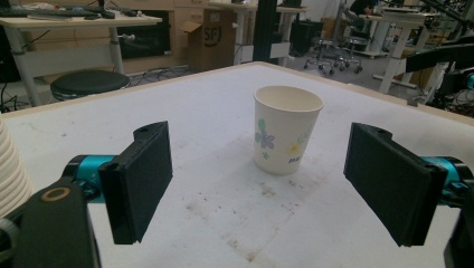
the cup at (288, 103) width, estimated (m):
0.06
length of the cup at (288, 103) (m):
0.10
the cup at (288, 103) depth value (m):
0.28
